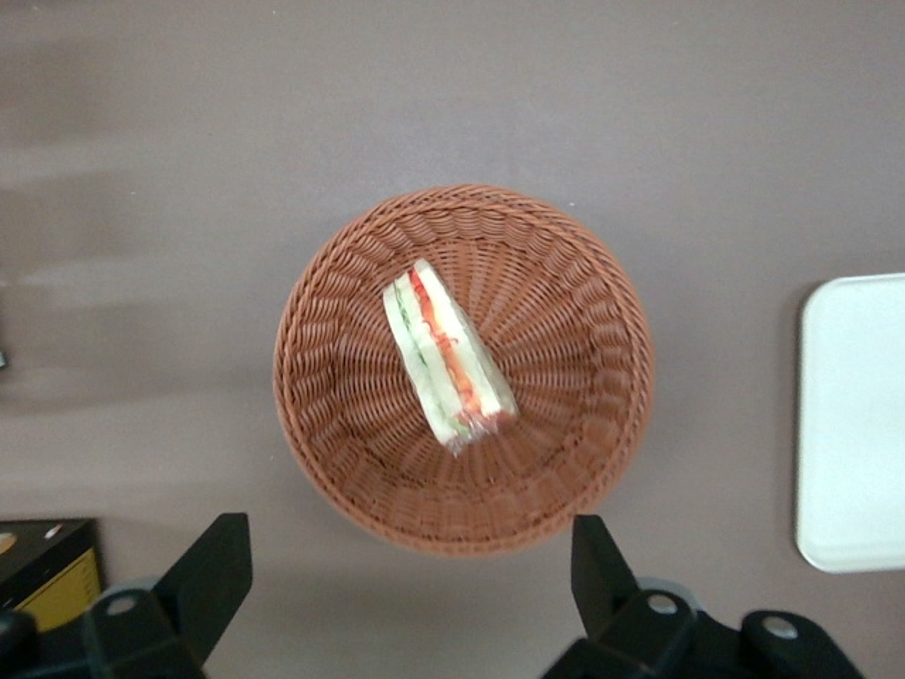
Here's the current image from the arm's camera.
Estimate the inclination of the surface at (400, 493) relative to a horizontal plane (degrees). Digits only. 55
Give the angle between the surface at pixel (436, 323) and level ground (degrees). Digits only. 47
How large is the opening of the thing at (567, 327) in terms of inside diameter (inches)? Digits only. 10.7
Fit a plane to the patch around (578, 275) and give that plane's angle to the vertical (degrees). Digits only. 26
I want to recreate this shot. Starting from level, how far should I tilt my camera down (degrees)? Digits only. 81
